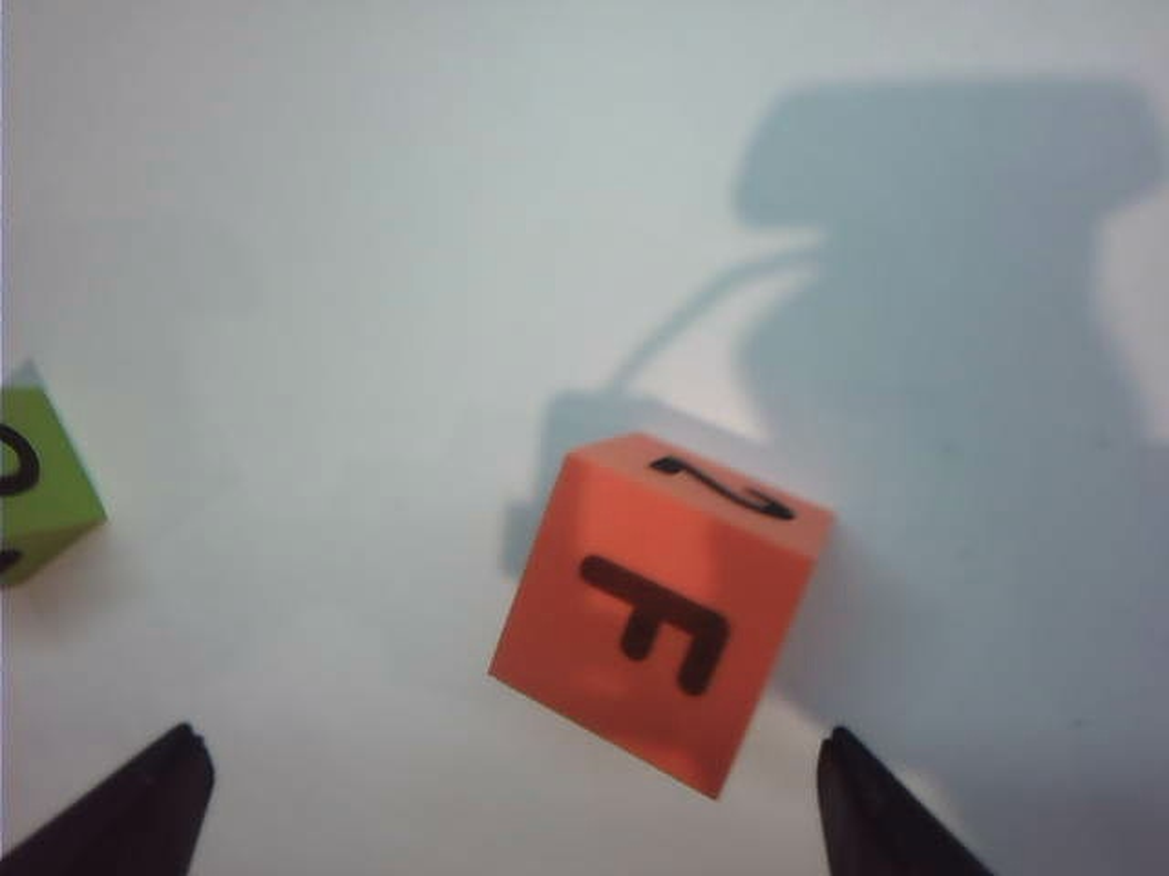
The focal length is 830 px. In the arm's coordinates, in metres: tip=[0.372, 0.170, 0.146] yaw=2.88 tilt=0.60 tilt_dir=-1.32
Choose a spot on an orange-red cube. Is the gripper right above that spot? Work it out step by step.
Orange-red cube: pixel (660, 614)
Spot straight below the gripper: (658, 623)
Error right in the picture ≈ 0.001 m
Error up in the picture ≈ 0.001 m
Picture right, in the arm's axes = (cos(yaw), sin(yaw)) = (cos(2.88), sin(2.88)) = (-0.966, 0.259)
Picture up, in the arm's axes = (-sin(yaw), cos(yaw)) = (-0.259, -0.966)
Move = error right × picture right + error up × picture up = 0.001 × (-0.966, 0.259) + 0.001 × (-0.259, -0.966) = (-0.001, -0.001) m
Goal = tip + move = (0.372, 0.170) + (-0.001, -0.001) = (0.371, 0.169) m
Distance to move = √((-0.001)² + (-0.001)²) = 0.001 m
Lined up (within 0.02 m)? 0.001 < 0.02, so yes
